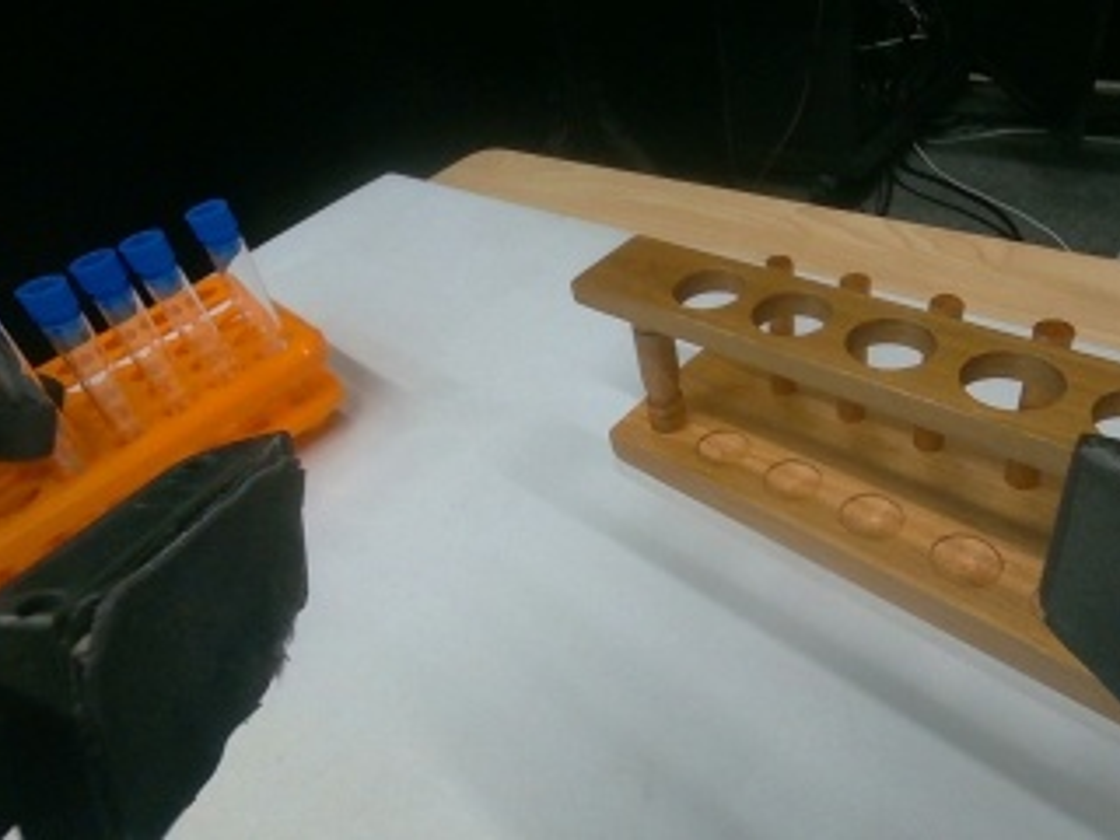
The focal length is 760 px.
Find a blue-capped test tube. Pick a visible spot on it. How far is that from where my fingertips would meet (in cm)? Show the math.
Where the fingertips would meet: pixel (654, 463), depth ≈ 11.2 cm
Blue-capped test tube: pixel (47, 295), depth ≈ 26.7 cm
Forward = object depth - fingertip depth = 26.7 - 11.2 = 15.5 cm
Right of the fingertips ≈ -20.2 cm
Down from the fingertips ≈ -5.0 cm
Straight-line distance = √(forward² + right² + down²) = √(15.5² + (-20.2)² + (-5.0)²) = 25.9 cm
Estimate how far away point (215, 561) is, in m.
0.069
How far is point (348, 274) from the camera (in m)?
0.493
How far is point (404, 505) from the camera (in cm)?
31.8
